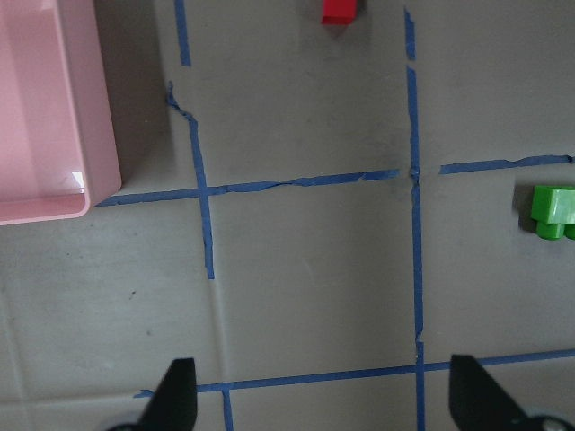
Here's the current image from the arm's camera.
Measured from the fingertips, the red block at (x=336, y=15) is 36 cm away.
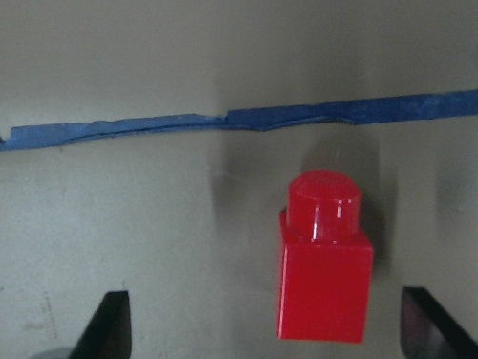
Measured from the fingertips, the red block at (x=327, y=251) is 3 cm away.
